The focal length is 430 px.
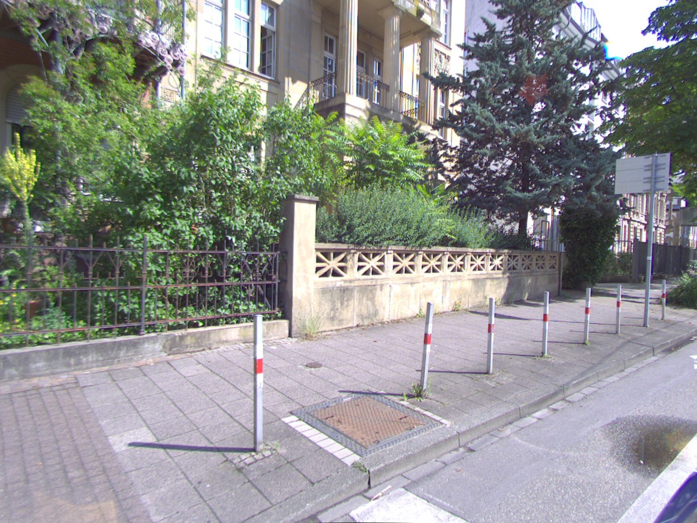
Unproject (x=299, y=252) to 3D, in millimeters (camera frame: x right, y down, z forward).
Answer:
(-729, -138, 6477)

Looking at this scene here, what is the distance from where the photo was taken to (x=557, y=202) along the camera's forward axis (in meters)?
12.0

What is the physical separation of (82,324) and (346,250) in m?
3.85

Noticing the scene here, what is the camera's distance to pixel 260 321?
6.07 m

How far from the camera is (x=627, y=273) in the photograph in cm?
2151

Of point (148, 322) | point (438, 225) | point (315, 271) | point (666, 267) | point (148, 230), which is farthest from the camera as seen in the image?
point (666, 267)

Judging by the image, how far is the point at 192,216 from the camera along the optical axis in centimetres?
638

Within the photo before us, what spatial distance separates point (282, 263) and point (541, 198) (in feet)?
25.5

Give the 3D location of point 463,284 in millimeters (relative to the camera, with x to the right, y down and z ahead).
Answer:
(2590, 505, 9700)

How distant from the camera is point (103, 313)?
5.05m

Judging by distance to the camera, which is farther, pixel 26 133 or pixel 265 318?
pixel 26 133

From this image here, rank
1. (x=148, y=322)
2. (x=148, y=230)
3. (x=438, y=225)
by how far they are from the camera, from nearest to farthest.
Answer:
(x=148, y=322) → (x=148, y=230) → (x=438, y=225)

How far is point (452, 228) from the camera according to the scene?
32.9ft

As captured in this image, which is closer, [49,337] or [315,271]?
[49,337]

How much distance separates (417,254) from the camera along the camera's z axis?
8.58 m

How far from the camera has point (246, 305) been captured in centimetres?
607

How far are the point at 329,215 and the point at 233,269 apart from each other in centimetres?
241

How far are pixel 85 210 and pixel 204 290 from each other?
8.58 ft

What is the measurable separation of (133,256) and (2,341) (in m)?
1.43

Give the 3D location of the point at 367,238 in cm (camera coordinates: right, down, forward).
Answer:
(33, -38, 745)

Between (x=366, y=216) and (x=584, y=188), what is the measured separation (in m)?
7.29

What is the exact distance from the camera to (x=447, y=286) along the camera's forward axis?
9.26 m
